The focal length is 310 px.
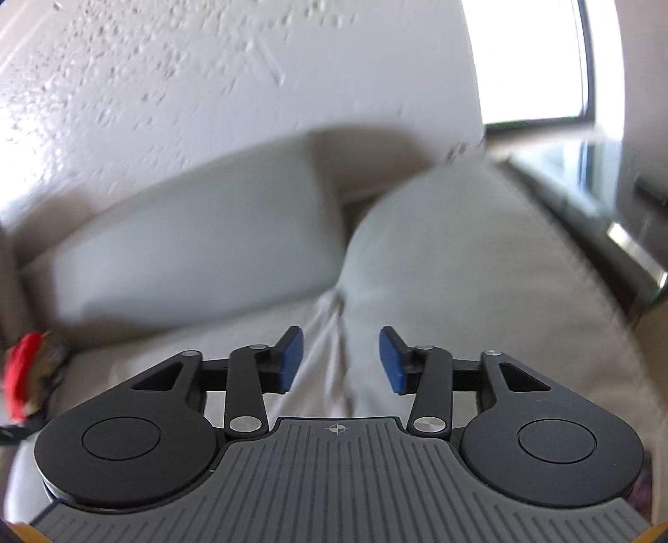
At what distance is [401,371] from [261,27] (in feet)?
1.815

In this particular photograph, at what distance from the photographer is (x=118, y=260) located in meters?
0.477

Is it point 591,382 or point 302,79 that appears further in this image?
point 302,79

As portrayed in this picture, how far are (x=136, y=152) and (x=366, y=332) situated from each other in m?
0.550

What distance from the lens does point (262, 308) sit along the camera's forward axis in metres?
0.484

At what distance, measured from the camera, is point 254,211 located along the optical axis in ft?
1.476

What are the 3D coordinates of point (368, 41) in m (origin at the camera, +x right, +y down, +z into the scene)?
(0.043, -0.383, 0.418)

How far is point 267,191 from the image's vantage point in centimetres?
44.4

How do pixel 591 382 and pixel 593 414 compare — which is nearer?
pixel 593 414

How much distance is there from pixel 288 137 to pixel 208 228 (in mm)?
188

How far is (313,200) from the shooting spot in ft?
1.471

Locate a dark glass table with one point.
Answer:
[606, 201]

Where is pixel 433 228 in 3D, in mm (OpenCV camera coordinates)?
(111, -53, 370)

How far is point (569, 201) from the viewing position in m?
0.428

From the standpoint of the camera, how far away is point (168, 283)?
480mm

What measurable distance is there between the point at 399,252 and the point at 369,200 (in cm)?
19.8

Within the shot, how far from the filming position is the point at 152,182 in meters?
0.527

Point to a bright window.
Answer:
(530,59)

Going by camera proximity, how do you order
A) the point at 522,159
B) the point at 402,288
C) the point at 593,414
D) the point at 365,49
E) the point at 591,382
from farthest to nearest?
1. the point at 522,159
2. the point at 365,49
3. the point at 402,288
4. the point at 591,382
5. the point at 593,414
